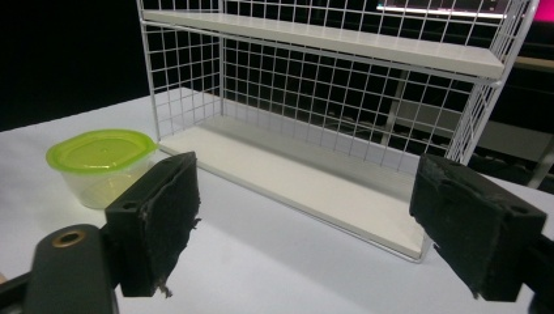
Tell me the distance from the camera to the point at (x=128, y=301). 23.4 centimeters, roughly.
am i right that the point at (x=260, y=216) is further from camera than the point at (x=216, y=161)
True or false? False.
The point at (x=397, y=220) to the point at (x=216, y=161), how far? Close to 25.2 centimeters.
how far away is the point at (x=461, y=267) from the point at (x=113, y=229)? It's about 8.8 centimeters.
